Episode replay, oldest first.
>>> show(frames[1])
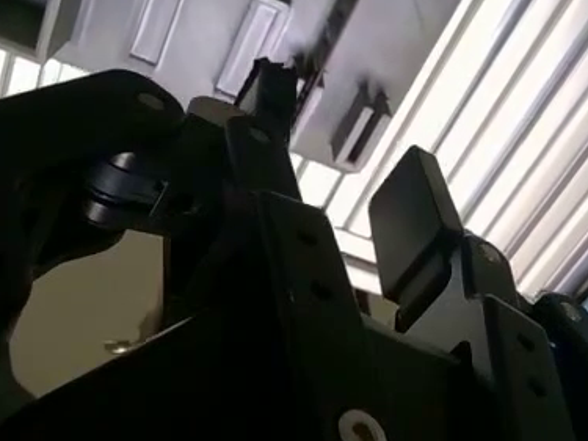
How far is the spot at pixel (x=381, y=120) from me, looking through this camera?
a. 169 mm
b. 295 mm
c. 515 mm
b
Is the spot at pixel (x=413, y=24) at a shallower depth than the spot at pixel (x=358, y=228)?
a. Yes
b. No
a
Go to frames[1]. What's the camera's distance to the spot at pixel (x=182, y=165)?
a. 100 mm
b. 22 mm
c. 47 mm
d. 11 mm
a
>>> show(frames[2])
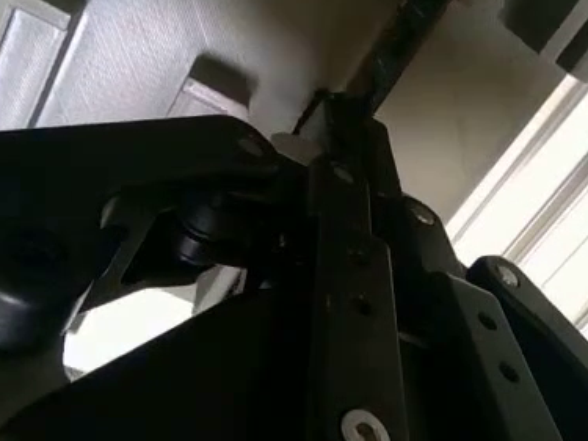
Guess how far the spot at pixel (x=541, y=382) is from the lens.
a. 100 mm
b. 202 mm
a
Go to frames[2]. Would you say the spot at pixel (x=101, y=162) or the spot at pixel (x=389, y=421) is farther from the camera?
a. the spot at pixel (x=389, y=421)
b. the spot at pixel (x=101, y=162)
b
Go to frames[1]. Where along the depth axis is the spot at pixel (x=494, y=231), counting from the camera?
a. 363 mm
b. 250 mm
a
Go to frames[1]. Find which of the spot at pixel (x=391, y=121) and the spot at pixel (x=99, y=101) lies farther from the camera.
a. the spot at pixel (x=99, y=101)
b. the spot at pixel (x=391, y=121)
b
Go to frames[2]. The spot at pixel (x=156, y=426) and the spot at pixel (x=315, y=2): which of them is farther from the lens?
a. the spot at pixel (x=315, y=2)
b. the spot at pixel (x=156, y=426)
a
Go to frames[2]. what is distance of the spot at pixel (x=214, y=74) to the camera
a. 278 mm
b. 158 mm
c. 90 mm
b
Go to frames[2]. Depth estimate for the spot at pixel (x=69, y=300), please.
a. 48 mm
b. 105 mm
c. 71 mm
c
